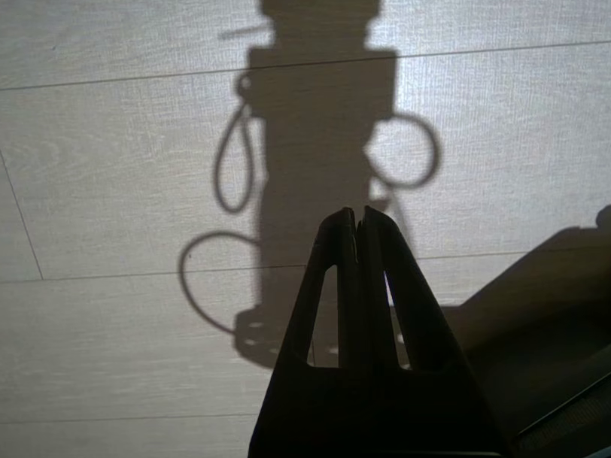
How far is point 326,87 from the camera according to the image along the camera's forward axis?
44.2cm

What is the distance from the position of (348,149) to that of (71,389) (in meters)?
0.439

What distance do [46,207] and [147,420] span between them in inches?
11.25

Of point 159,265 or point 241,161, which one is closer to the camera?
point 241,161

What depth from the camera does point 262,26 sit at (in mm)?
426

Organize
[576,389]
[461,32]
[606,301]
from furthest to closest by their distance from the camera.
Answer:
[606,301] → [461,32] → [576,389]

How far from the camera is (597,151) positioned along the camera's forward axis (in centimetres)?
45.3

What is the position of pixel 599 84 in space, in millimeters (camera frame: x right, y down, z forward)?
(260, -128, 431)

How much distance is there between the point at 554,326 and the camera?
19.68 inches

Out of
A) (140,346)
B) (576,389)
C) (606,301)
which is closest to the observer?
(576,389)

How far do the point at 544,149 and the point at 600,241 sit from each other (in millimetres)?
118

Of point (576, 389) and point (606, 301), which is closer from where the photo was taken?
point (576, 389)

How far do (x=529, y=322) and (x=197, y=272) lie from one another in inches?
14.07

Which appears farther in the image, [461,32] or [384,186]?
[384,186]

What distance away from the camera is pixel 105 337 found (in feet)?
1.825

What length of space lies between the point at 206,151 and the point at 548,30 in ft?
1.047

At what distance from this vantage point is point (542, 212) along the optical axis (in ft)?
1.566

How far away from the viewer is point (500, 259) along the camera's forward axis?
498 mm

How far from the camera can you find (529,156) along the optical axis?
1.502ft

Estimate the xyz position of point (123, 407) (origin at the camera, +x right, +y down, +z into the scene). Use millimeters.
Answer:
(-223, 219, 597)

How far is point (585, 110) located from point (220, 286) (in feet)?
1.282

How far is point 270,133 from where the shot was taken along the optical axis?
0.460 metres

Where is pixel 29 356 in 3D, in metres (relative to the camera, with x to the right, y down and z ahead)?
(-0.323, 0.149, 0.574)
